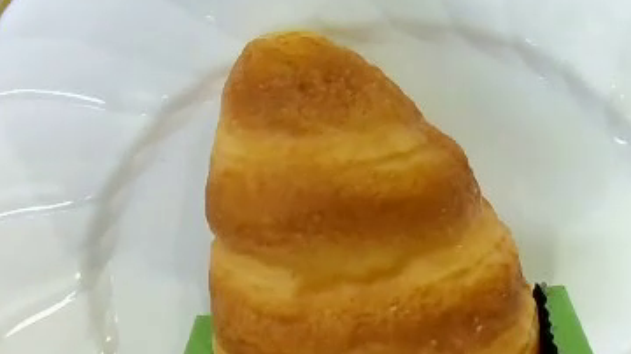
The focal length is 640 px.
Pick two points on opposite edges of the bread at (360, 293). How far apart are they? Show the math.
True span ≈ 6.4 cm
Opposite edges: (211, 300), (532, 285)
Span in pixels = √((532 - 211)² + (300 - 285)²) = 321 px
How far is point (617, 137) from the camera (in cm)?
12.9
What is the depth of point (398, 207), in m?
0.107
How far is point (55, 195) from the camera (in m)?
0.132
